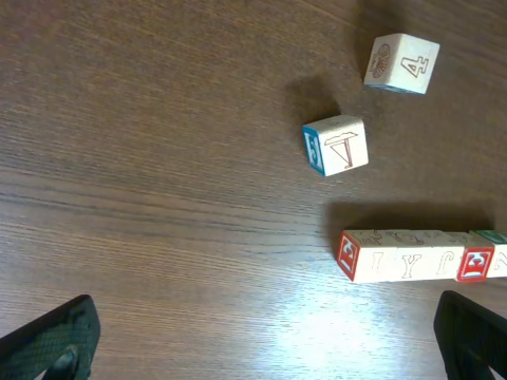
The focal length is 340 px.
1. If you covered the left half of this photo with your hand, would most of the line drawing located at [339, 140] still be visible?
Yes
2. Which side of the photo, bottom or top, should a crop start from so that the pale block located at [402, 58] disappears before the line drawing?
Top
